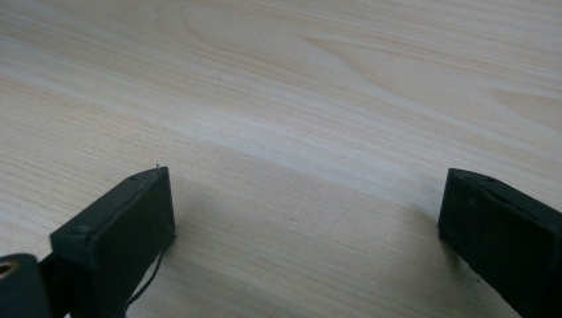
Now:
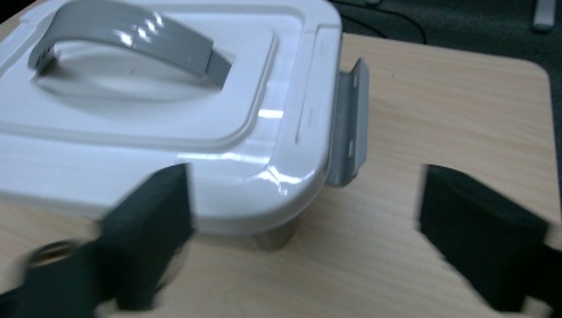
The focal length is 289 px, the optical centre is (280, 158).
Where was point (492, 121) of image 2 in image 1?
out of view
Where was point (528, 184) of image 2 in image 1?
out of view
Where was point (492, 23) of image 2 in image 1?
out of view
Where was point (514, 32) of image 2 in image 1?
out of view
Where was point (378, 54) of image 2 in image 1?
out of view
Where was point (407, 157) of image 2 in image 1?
out of view
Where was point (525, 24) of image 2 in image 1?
out of view
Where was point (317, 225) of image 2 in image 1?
out of view
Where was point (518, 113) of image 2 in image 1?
out of view
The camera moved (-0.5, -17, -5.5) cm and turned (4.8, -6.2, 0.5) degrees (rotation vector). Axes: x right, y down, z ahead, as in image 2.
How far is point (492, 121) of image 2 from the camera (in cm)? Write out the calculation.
Same point in image 1: out of view, so can't triangulate
Depth ≈ 28.2 cm
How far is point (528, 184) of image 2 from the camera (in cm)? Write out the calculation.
Same point in image 1: out of view, so can't triangulate
Depth ≈ 24.3 cm
